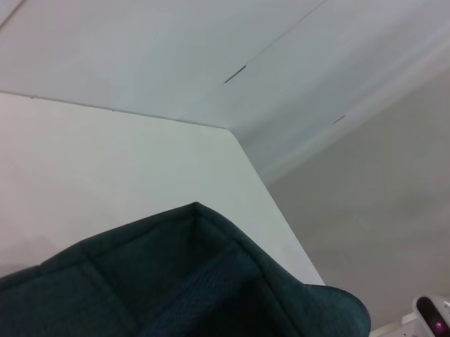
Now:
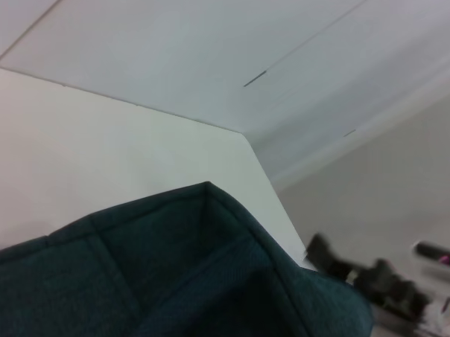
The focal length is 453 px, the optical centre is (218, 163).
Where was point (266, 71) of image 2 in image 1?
[246, 66]
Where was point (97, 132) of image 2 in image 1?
[71, 142]
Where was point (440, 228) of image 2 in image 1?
[433, 209]
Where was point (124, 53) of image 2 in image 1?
[93, 59]
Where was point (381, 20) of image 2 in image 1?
[361, 6]
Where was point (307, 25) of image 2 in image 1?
[284, 17]
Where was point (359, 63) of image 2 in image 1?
[341, 51]
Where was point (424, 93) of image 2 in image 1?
[410, 75]
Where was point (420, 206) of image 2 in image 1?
[412, 188]
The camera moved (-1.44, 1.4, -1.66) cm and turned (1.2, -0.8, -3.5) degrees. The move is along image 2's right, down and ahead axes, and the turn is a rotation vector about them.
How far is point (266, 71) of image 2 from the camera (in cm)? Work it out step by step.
Same point in image 1: (246, 66)
Lens distortion: small
Corrected for the turn = (246, 66) rotated by (-1.2, 0.8, 3.5) degrees = (258, 78)
Disparity in x = 258 - 266 = -8 px, too small to triangulate
Depth ~ 71.2 cm
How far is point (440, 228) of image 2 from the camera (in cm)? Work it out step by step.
Same point in image 1: (433, 209)
Lens distortion: small
Corrected for the turn = (433, 209) rotated by (-1.2, 0.8, 3.5) degrees = (438, 232)
Disparity in y = 232 - 228 = 4 px, too small to triangulate
Depth ~ 148.4 cm
